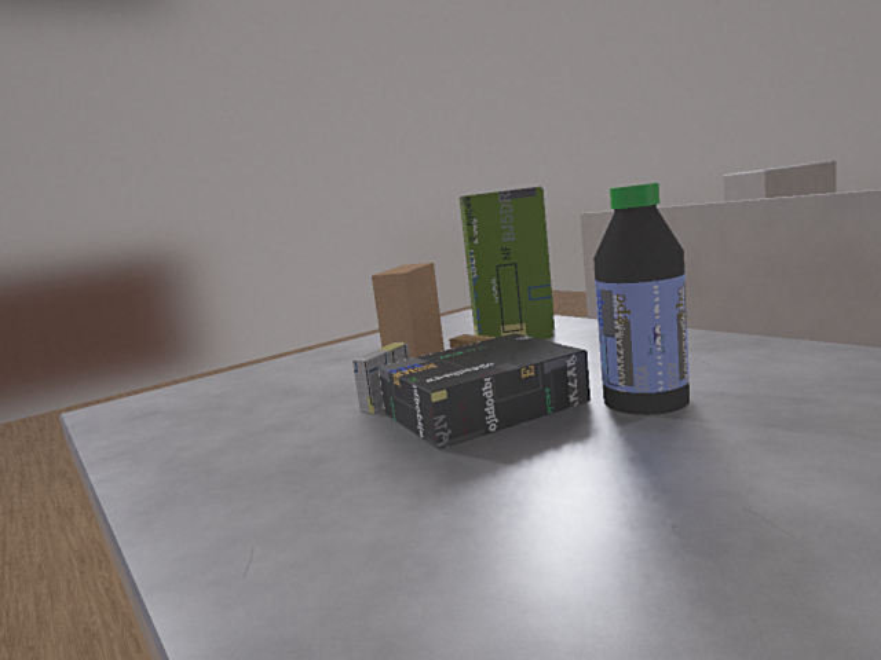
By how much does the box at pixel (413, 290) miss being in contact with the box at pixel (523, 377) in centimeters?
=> 6.8
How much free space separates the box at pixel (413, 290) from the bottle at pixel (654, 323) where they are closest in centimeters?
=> 17.3
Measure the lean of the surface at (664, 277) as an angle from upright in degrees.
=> 1
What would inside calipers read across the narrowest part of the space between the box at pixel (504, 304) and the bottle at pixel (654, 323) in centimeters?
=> 18.5
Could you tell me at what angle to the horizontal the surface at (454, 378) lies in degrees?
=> 2
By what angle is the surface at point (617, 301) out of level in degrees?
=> 90
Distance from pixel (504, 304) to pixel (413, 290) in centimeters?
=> 11.8
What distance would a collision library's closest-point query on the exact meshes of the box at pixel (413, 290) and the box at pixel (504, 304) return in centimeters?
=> 4.1
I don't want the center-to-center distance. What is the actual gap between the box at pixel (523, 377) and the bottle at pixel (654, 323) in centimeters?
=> 0.8
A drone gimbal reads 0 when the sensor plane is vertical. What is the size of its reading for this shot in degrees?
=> 12
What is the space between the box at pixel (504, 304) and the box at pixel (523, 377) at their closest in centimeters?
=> 11.8
